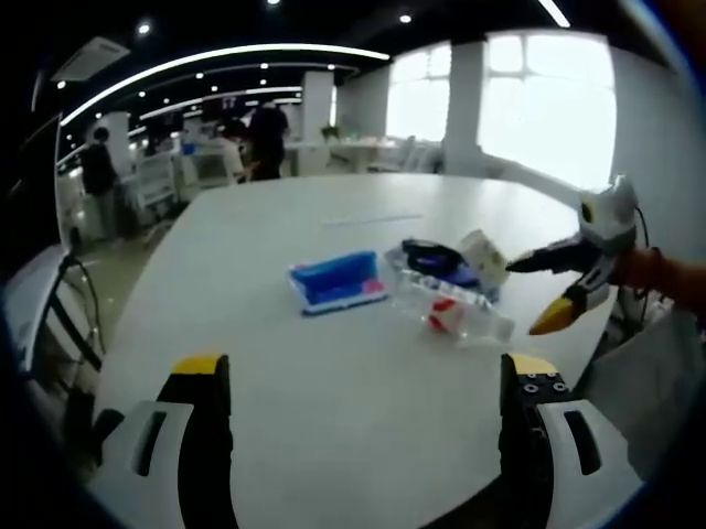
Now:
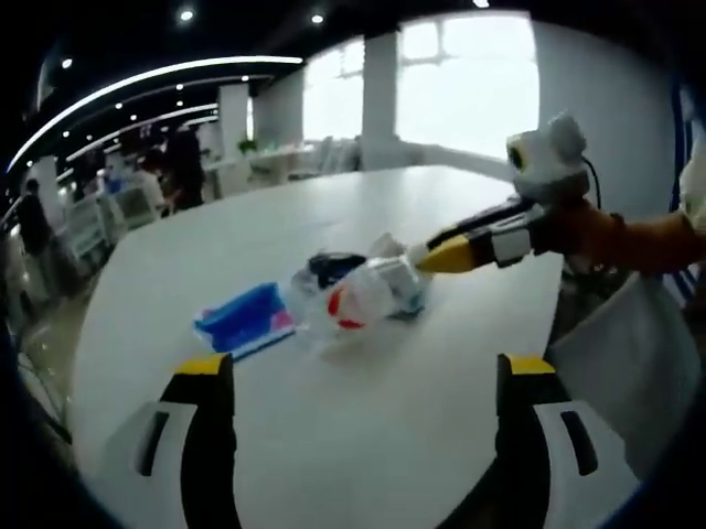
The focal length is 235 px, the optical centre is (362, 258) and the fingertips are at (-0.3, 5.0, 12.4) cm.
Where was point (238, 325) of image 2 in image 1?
[332, 283]
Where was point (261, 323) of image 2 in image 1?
[352, 285]
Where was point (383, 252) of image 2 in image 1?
[472, 246]
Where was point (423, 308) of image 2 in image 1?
[497, 300]
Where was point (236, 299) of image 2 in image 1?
[333, 260]
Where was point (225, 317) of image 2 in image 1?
[322, 273]
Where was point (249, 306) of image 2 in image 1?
[344, 269]
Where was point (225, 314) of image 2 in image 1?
[322, 270]
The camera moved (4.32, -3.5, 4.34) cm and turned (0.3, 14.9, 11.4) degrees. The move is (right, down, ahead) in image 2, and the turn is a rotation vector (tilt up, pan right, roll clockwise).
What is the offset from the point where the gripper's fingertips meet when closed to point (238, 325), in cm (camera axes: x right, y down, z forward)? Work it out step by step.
Same point in image 1: (332, 283)
Lens distortion: too large to triangulate
Depth by eye ≈ 27.1 cm
Right of the camera ≈ -16.4 cm
Down from the camera ≈ 9.0 cm
Offset = (right, down, depth) − fingertips = (-16.4, 9.0, 27.1) − (-0.3, 5.0, 12.4) = (-16.1, 4.0, 14.7) cm
Would the fingertips close on that exact spot? no
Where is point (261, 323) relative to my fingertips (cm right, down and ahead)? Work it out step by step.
Same point in image 1: (352, 285)
Lens distortion: too large to triangulate
Depth by eye ≈ 28.8 cm
Right of the camera ≈ -13.6 cm
Down from the camera ≈ 8.9 cm
Offset = (right, down, depth) − fingertips = (-13.6, 8.9, 28.8) − (-0.3, 5.0, 12.4) = (-13.3, 3.9, 16.4) cm
Would the fingertips close on that exact spot? no
